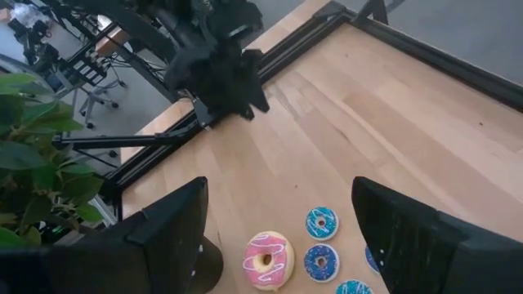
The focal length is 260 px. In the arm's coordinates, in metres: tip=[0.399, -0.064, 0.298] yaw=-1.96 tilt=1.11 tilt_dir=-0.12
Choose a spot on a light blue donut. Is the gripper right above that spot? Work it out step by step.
Light blue donut: pixel (322, 219)
Going straight down, the gripper lands: below the picture
Offset right in the picture ~ -0.065 m
Offset up in the picture ~ 0.113 m
Picture right, in the arm's axes = (cos(yaw), sin(yaw)) = (cos(-1.96), sin(-1.96)) = (-0.379, -0.925)
Picture up, in the arm's axes = (-sin(yaw), cos(yaw)) = (0.925, -0.379)
Move = offset right * picture right + offset up * picture up = -0.065 * (-0.379, -0.925) + 0.113 * (0.925, -0.379) = (0.129, 0.017) m
Goal = tip + move = (0.399, -0.064) + (0.129, 0.017) = (0.528, -0.047) m
Distance to move = sqrt(0.129**2 + 0.017**2) = 0.130 m
Lined up (within 0.02 m)? 0.130 >= 0.02, so no
